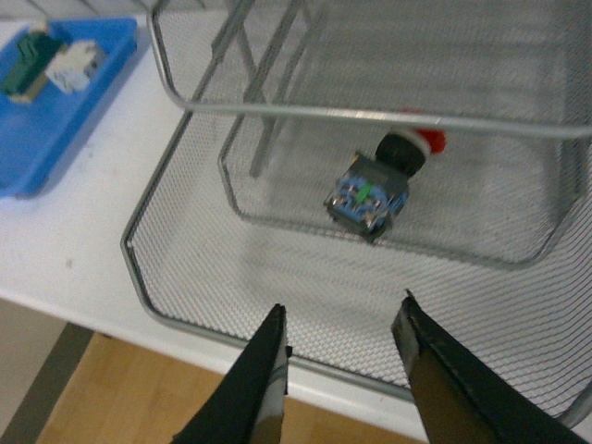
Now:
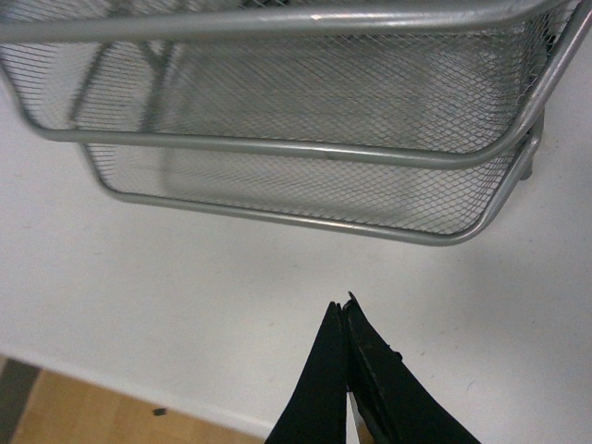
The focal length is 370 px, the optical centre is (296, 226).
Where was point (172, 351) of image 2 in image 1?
hidden
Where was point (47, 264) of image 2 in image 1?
[165, 275]
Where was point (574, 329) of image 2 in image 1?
out of view
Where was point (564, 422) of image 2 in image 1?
out of view
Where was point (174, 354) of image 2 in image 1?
hidden
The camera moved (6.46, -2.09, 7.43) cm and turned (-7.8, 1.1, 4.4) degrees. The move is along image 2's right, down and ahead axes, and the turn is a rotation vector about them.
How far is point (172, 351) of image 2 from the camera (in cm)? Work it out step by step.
In image 1: hidden, so can't triangulate
Estimated depth ≈ 24.3 cm
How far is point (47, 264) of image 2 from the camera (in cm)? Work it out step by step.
In image 1: (165, 275)
Lens distortion: small
Corrected for the turn = (165, 275) rotated by (7.8, -1.1, -4.4) degrees = (161, 235)
Shift in x = 161 − 47 = 114 px
Pixels from centre = 161 − 296 = -135 px
Depth = (focal length × move right − pixels from centre × move ahead) / shift = (370 × 6.46 − (-135) × 7.43) / 114 = (2390.2 − (-1003.05)) / 114 = 3393.25 / 114 = 29.8 cm
